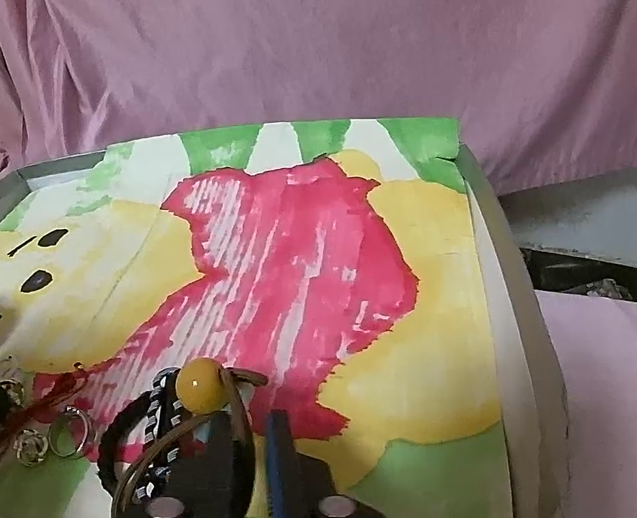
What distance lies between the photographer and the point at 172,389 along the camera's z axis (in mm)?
143

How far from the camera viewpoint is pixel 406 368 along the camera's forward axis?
157 mm

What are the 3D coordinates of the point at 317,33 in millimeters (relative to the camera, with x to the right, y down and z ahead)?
(16, -443, 761)

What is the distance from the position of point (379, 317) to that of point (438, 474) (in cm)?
7.4

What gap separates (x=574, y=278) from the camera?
3.725 feet

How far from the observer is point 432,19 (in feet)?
2.362

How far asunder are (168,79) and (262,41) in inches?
8.10

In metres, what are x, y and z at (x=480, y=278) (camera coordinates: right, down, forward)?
(0.076, 0.007, 0.190)

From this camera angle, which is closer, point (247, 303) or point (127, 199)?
point (247, 303)

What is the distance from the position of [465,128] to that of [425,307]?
746 mm

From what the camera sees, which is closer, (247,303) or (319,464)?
(319,464)

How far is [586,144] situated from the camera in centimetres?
79.2

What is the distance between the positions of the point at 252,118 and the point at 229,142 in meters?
0.619

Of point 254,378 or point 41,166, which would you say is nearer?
point 254,378

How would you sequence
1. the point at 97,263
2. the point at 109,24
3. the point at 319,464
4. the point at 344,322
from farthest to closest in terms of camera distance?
the point at 109,24 > the point at 97,263 > the point at 344,322 > the point at 319,464

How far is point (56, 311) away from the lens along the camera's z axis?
0.194 meters

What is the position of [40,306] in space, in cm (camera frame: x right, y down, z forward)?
(-15.0, 2.2, 19.7)

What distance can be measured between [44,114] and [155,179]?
729mm

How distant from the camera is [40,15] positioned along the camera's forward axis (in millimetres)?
693

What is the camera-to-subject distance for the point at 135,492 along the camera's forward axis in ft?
0.349

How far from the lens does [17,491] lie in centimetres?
11.3

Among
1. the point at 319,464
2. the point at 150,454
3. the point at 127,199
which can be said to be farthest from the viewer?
the point at 127,199

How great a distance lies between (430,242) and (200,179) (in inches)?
5.77
